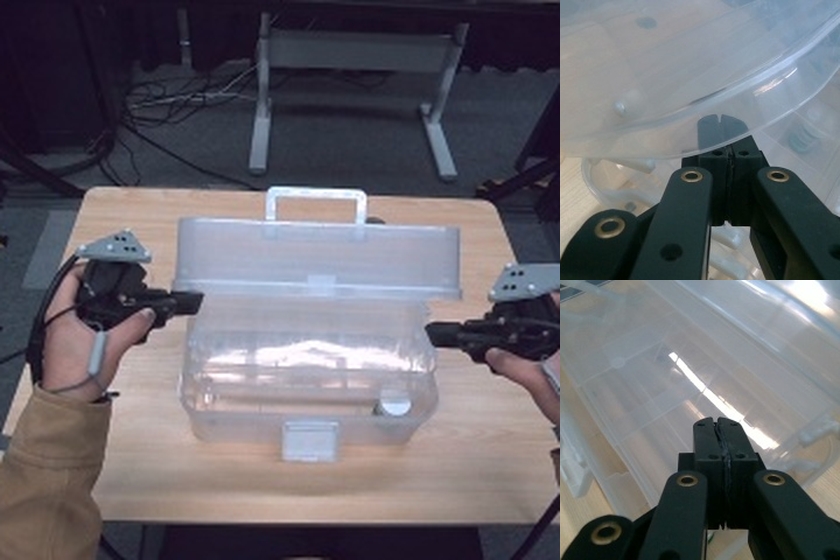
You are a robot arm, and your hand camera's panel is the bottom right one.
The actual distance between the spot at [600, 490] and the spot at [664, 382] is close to 15.0 cm.
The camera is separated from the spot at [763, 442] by 25.9 cm.
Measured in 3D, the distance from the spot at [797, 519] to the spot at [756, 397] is 23.4 cm.
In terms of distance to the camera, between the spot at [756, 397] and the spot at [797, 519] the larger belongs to the spot at [756, 397].
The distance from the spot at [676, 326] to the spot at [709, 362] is 6.6 cm.
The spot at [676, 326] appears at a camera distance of 31.3 cm.
